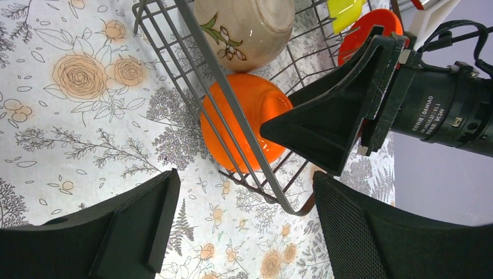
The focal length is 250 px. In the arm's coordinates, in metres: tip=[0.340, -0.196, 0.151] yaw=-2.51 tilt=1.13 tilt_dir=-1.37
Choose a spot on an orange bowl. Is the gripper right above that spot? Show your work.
Orange bowl: pixel (256, 97)
Spot straight below the gripper: (153, 169)
Gap right in the image ≈ 0.073 m
Gap up in the image ≈ 0.072 m
Image right, in the arm's axes = (cos(yaw), sin(yaw)) = (cos(-2.51), sin(-2.51)) = (-0.807, -0.590)
Image up, in the arm's axes = (-sin(yaw), cos(yaw)) = (0.590, -0.807)
Move = gap right * image right + gap up * image up = 0.073 * (-0.807, -0.590) + 0.072 * (0.590, -0.807) = (-0.016, -0.101) m
Goal = tip + move = (0.340, -0.196) + (-0.016, -0.101) = (0.324, -0.297) m
Length of the move = sqrt((-0.016)^2 + (-0.101)^2) = 0.102 m
Lined up (within 0.02 m)? 0.102 >= 0.02, so no
